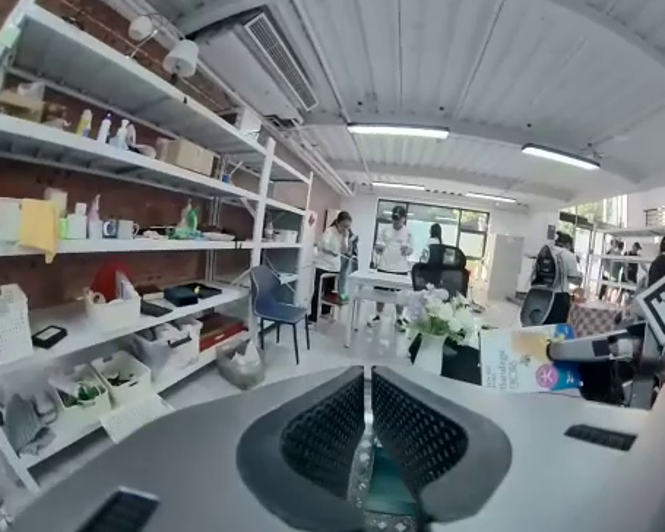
Depth reading at pixel column 187, row 236, in metres? Tell me briefly. It's about 1.37 m away.
From this vantage point, how far off is pixel column 341, row 101, in metres? Tell me briefly. Roughly 2.11 m from the viewpoint.
How far is pixel column 446, row 228 to pixel column 187, row 236, in metres? Tell me briefly. Around 4.51 m, point to point.
Which one is closer up, pixel column 545, row 114 or pixel column 446, row 228? Tell me briefly. That would be pixel column 545, row 114.
What is the depth value of pixel column 440, row 257, in metres? Tell me briefly. Depth: 1.34 m.
